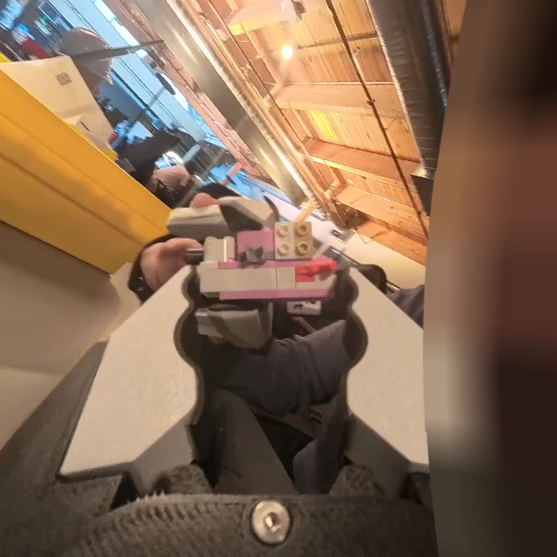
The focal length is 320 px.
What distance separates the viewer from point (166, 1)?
190.65 inches

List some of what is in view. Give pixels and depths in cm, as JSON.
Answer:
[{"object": "brick model", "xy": [265, 275], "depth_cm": 13.4}]

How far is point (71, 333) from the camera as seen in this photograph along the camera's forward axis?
220 millimetres

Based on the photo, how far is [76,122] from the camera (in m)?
0.362

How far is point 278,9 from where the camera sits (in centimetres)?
403.4

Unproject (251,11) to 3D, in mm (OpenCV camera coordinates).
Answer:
(-349, -3478, 4535)

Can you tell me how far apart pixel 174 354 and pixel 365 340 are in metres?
0.054

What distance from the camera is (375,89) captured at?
4129 mm

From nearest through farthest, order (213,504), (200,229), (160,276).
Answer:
1. (213,504)
2. (200,229)
3. (160,276)

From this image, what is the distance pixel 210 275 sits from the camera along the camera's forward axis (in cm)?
13.5

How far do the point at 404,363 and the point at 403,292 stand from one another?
15.81 inches

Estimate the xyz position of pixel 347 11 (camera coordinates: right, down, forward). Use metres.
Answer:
(0.729, -2.777, 3.631)

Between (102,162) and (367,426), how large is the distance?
31.6 cm

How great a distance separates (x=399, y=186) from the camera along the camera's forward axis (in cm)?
501.2

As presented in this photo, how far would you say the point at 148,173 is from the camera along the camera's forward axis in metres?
4.522

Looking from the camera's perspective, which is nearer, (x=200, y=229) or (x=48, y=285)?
(x=200, y=229)

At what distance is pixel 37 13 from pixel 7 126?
19.345 feet

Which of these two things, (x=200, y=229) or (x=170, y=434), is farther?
(x=200, y=229)
